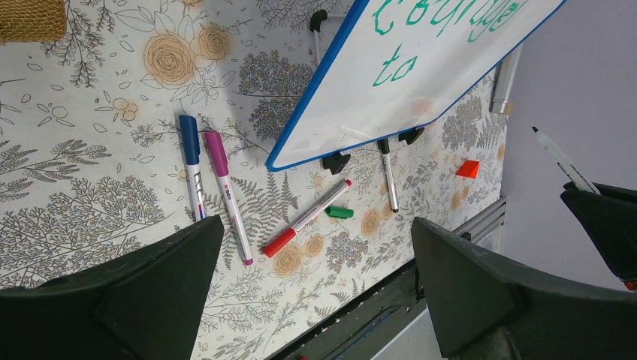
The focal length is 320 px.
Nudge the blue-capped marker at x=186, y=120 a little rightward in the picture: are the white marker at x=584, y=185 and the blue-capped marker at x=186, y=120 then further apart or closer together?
closer together

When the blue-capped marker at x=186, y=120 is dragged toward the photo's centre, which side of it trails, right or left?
left

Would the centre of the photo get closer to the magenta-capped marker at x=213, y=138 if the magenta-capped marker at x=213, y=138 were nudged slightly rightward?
yes

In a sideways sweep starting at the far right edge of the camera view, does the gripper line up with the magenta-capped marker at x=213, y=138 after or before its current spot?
after

